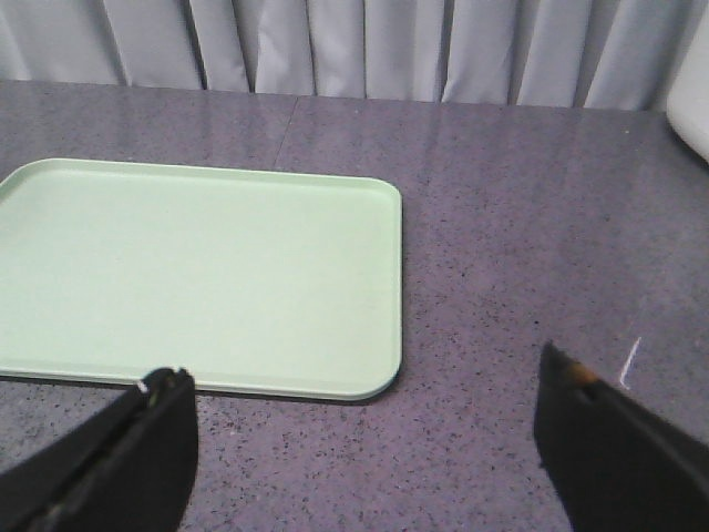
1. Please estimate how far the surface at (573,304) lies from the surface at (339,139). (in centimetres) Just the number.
33.2
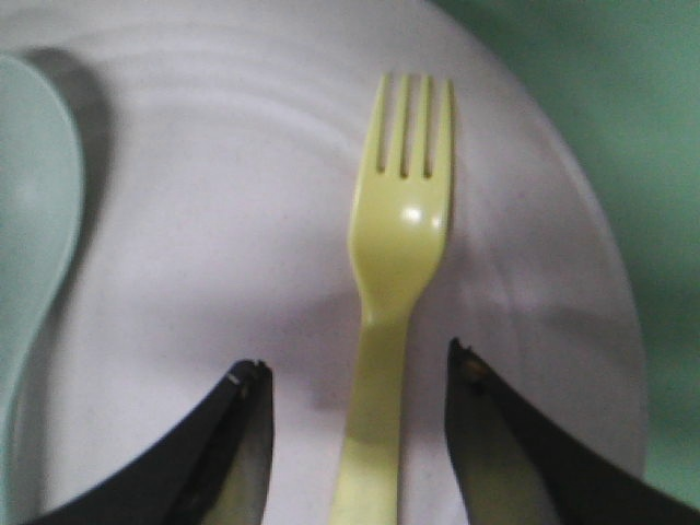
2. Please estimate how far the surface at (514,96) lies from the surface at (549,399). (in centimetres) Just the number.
7.7
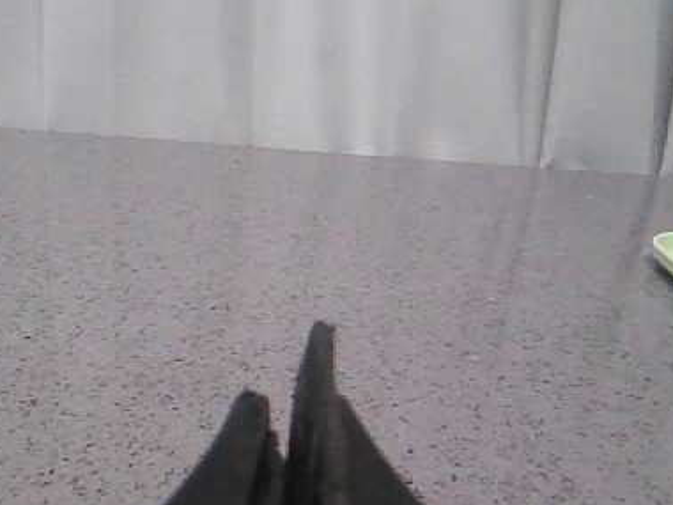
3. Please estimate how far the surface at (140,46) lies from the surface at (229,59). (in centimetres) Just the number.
7.5
